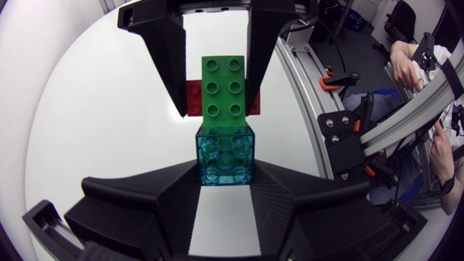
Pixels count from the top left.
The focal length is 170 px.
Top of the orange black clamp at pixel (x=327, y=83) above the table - 2.9 inches
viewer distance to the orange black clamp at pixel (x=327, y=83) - 10.2 inches
